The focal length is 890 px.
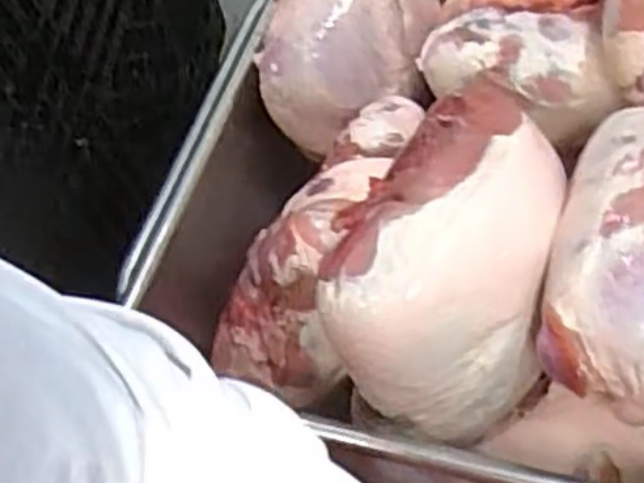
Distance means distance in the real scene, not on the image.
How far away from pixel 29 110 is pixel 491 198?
684 millimetres

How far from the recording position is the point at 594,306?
0.67 m

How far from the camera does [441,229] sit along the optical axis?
721mm

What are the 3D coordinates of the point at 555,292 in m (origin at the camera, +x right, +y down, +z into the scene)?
(0.187, 0.041, 0.688)

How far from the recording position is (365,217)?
0.76 meters

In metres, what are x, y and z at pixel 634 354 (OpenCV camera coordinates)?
(0.240, 0.087, 0.654)

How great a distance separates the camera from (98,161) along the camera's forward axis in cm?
139.2

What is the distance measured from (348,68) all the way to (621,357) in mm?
461

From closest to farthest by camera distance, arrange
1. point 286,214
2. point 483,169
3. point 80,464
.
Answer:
point 80,464 < point 483,169 < point 286,214

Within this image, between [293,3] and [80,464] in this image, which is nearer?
[80,464]

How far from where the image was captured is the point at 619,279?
66.2cm

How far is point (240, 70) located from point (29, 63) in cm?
34.6

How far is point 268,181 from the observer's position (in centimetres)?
132.0

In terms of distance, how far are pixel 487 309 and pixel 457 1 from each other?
402 mm

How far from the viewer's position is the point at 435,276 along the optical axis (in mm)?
722

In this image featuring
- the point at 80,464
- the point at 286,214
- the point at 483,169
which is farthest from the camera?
the point at 286,214

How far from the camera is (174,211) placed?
994 millimetres

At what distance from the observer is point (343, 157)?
94.3 centimetres

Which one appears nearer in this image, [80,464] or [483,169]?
[80,464]

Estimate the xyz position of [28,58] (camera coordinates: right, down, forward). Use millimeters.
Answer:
(-363, -230, 1194)

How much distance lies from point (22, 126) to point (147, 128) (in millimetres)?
356

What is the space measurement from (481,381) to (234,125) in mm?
580

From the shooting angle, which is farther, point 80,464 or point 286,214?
point 286,214
